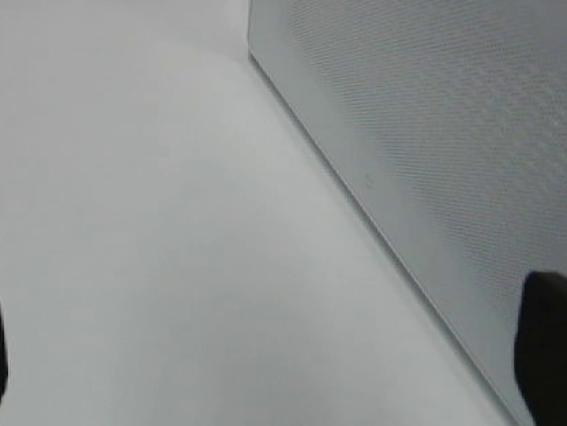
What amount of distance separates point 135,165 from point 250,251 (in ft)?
0.315

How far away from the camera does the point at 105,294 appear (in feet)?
1.218

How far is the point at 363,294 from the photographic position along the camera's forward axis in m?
0.388

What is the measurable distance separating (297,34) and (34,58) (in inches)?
7.76

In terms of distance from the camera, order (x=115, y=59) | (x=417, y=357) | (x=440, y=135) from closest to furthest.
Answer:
1. (x=440, y=135)
2. (x=417, y=357)
3. (x=115, y=59)

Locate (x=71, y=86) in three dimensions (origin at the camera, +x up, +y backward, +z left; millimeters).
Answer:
(88, -463, 149)

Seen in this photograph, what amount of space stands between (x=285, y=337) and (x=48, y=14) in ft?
1.039

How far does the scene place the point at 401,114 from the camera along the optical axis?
13.82 inches

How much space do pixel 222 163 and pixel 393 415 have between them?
183 millimetres

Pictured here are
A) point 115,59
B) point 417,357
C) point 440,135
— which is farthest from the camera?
point 115,59

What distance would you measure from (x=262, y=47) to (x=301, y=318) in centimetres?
20.2

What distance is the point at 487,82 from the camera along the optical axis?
28.7 cm

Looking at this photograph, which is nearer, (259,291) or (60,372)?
(60,372)

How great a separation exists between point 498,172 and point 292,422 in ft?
0.510

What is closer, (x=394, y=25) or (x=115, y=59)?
(x=394, y=25)

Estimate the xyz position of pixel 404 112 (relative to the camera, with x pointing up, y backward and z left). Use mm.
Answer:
(52, -348, -63)

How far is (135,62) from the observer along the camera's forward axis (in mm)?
484

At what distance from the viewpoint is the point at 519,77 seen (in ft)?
0.886

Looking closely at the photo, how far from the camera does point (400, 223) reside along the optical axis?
39.1 cm

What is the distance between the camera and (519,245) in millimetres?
307

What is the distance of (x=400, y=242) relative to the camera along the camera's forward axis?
0.398m

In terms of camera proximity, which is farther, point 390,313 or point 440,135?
point 390,313

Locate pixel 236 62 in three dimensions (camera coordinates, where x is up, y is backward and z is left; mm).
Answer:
(113, -495, 35)
